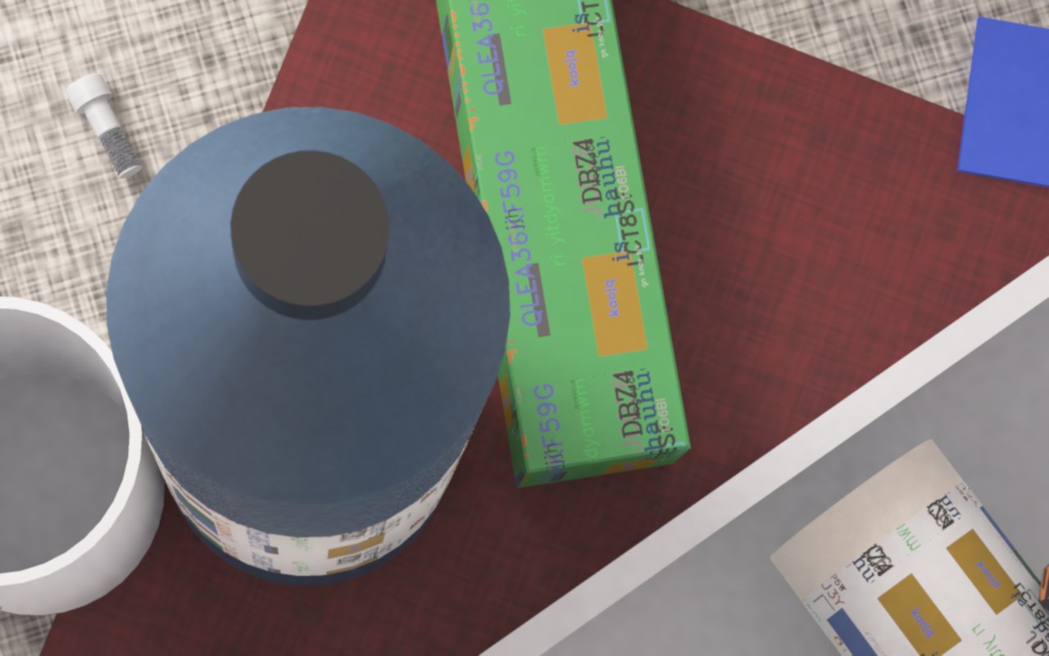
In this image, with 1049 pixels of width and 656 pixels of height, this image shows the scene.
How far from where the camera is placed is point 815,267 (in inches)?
32.60

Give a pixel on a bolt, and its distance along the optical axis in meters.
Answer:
(103,121), 0.808 meters

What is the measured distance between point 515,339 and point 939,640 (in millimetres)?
154

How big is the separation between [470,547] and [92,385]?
0.124 m

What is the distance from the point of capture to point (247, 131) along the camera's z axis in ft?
1.874

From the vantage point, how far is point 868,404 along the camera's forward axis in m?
0.699

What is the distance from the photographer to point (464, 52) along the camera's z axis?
0.789 m

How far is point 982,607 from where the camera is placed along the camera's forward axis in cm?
71.1

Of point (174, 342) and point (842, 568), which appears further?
point (842, 568)

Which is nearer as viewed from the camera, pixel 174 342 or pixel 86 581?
pixel 174 342

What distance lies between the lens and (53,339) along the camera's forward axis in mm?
728

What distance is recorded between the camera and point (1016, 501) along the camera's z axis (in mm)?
818

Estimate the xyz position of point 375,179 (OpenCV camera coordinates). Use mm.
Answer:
(-30, -30, 542)

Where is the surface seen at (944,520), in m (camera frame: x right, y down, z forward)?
(0.114, 0.052, 0.719)

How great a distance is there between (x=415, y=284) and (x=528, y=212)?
0.247 m

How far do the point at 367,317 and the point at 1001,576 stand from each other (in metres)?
0.259

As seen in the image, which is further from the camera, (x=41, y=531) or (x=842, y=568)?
(x=41, y=531)

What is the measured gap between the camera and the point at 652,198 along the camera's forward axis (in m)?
0.828
